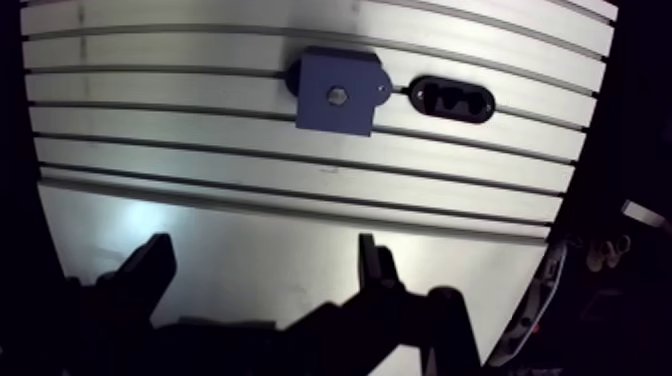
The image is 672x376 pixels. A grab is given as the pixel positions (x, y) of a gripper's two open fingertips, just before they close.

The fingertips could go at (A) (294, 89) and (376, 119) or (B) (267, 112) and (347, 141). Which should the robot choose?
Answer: A

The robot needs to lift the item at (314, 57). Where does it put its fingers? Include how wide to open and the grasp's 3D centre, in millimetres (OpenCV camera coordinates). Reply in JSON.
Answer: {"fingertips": [[293, 83], [382, 93]], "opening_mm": 90, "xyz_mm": [6, -111, 376]}

